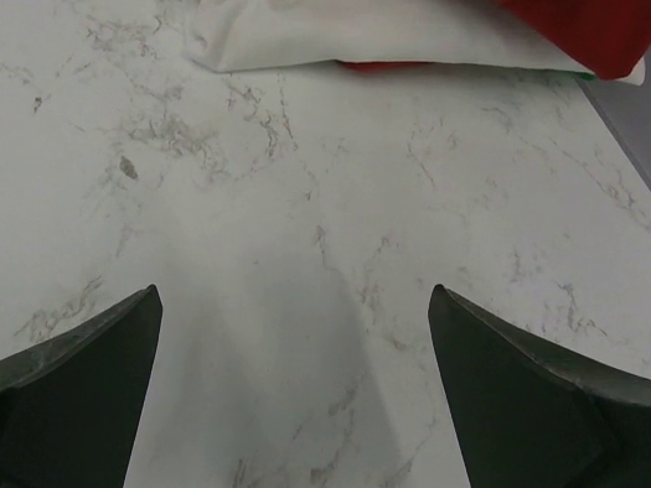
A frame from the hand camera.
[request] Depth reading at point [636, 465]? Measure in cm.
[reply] 6.2 centimeters
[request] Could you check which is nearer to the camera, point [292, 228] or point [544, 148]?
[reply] point [292, 228]
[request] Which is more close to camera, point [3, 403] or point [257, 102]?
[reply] point [3, 403]
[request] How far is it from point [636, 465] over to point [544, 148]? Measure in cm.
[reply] 25.0 centimeters
